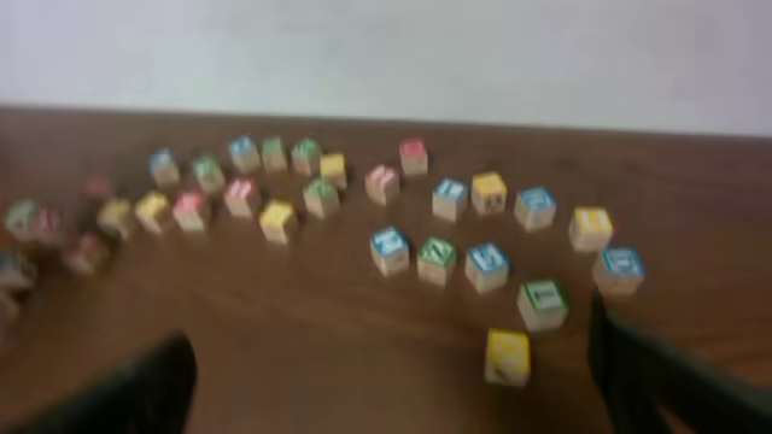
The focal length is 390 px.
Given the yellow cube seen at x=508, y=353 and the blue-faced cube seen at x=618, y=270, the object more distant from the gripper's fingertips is the blue-faced cube.
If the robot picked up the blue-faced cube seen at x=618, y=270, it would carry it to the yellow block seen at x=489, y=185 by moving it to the left in the frame.
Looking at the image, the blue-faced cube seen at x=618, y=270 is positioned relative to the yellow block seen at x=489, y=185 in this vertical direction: down.
